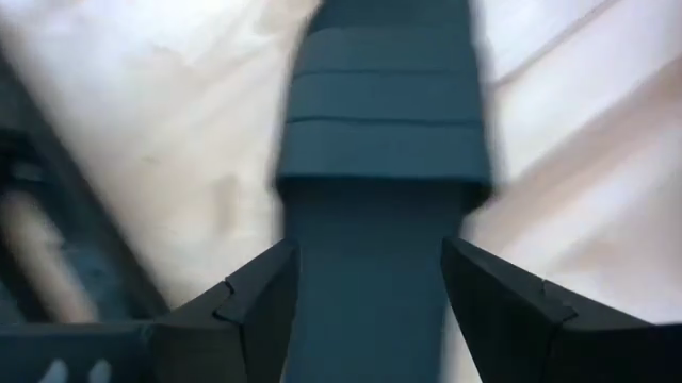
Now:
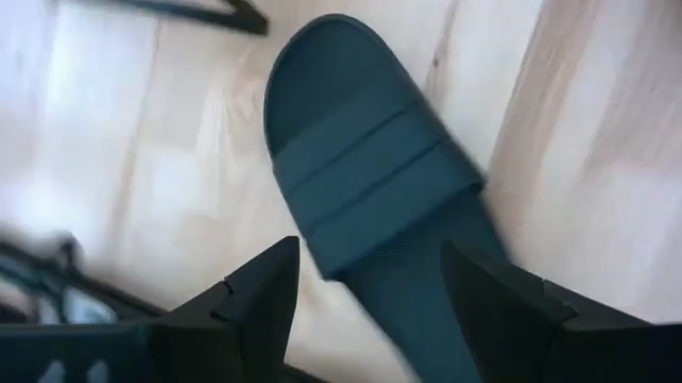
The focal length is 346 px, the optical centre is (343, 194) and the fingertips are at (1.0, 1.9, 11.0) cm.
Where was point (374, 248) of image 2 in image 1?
[341, 176]
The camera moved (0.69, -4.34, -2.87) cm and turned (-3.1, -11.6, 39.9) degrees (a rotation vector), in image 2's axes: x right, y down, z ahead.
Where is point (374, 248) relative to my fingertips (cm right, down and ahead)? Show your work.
Match in image 1: (341, 176)
Lens distortion: small
Without the rotation = (341, 176) rotated by (3.1, 11.6, -39.9) degrees = (389, 140)
Parallax in y = 140 - 248 = -108 px
Pixels from centre = 140 - 194 = -54 px
Depth = (focal length * move down - pixels from centre * move ahead) / parallax = (346 * (-4.34) - (-54) * (-2.87)) / (-108) = (-1501.64 - 154.98) / (-108) = -1656.62 / (-108) = 15.3 cm
Right of the camera = (x - centre x) * depth / focal length = (374 - 343) * 15.3 / 346 = 1.4 cm
Down from the camera = (y - centre y) * depth / focal length = (248 - 194) * 15.3 / 346 = 2.4 cm
From the fingertips = (right, down, depth) - fingertips = (1.4, 2.4, 15.3) - (1.0, 1.9, 11.0) = (0.4, 0.5, 4.3) cm
Between the fingers? no
